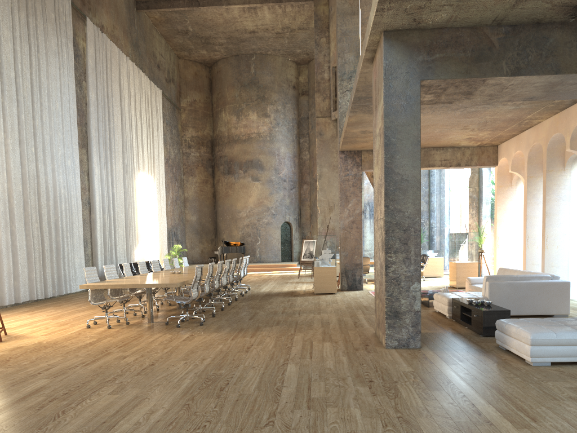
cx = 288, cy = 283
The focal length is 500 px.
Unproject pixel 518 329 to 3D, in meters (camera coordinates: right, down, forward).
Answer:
(2.54, 0.51, 5.46)

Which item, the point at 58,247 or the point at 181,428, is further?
the point at 58,247

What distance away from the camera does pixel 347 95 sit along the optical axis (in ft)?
44.1

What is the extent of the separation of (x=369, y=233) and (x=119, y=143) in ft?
46.1

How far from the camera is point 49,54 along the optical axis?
13479 millimetres

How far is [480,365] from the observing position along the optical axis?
209 inches

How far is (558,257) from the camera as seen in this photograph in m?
10.7

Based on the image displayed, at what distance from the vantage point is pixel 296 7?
70.3 ft

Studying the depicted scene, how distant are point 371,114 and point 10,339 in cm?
751

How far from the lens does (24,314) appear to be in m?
10.3

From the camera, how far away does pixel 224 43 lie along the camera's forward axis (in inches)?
987

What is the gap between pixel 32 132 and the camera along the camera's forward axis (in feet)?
41.1

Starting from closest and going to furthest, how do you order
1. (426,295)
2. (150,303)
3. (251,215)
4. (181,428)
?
(181,428) < (150,303) < (426,295) < (251,215)

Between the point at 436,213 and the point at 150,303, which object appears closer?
the point at 150,303

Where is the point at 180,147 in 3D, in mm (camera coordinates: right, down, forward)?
(-5896, -7431, 27057)

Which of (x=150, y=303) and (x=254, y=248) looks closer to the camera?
(x=150, y=303)

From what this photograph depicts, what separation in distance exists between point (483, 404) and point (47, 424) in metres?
3.45

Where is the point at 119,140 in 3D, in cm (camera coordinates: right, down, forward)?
(-620, -525, 1814)

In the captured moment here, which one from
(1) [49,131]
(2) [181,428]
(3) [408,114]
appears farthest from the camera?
(1) [49,131]

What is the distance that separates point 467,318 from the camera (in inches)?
309

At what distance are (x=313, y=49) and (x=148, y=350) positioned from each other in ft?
78.6

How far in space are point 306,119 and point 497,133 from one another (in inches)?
718

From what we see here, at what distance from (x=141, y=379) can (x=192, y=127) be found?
2487 centimetres
